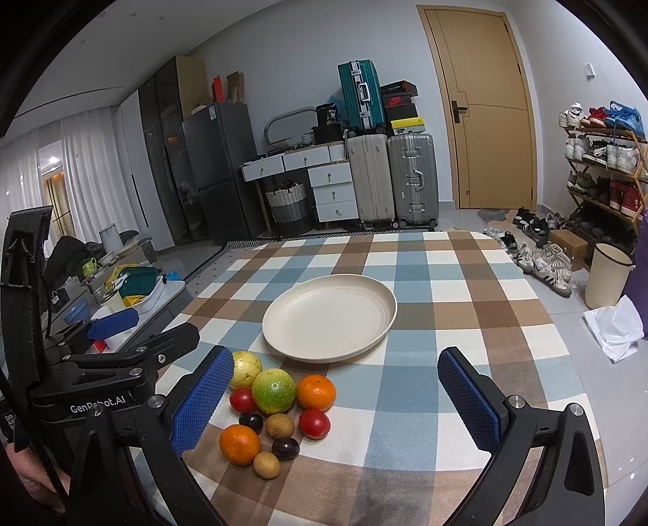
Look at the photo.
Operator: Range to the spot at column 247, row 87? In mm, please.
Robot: 2076 mm
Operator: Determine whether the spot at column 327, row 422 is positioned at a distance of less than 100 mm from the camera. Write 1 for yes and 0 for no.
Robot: 0
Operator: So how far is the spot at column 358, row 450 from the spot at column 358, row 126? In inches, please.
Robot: 86.1 in
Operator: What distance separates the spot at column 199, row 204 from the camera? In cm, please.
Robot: 269.4 cm
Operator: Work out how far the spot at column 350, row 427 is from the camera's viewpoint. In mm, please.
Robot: 221 mm
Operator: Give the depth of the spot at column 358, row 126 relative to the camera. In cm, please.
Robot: 181.2 cm
